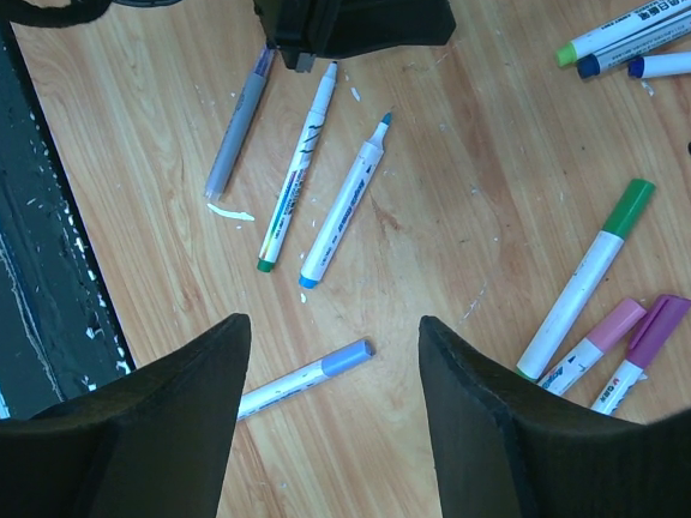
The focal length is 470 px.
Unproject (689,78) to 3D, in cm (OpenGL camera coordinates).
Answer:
(17.1, 9.0, -22.8)

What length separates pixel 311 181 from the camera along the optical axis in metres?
0.284

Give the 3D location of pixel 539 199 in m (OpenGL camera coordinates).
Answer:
(0.105, 0.032, -0.251)

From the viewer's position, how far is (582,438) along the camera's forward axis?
45mm

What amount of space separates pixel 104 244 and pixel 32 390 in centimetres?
13.2

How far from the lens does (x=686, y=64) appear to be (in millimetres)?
221

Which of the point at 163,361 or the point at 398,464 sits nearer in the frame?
the point at 163,361

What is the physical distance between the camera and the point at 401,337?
0.277 metres

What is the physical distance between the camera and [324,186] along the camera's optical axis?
11.09 inches

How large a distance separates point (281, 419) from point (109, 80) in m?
0.252

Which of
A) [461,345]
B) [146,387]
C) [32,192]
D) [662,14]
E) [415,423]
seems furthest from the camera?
[32,192]

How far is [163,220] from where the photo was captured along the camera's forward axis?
0.312 m

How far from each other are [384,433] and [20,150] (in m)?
0.322

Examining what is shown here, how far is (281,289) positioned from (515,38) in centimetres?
19.5

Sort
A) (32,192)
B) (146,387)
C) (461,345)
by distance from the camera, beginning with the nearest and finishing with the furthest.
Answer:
(146,387)
(461,345)
(32,192)

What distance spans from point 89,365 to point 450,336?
0.309 m

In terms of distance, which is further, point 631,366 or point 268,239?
point 268,239

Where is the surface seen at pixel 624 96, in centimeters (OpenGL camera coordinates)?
(14.3, 8.3, -23.6)

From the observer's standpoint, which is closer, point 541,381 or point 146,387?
point 146,387

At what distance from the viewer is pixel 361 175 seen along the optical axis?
26.7 cm

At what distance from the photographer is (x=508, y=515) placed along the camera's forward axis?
0.217ft

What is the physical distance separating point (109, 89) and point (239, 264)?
149mm

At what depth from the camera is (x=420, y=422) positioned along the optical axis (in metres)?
0.278
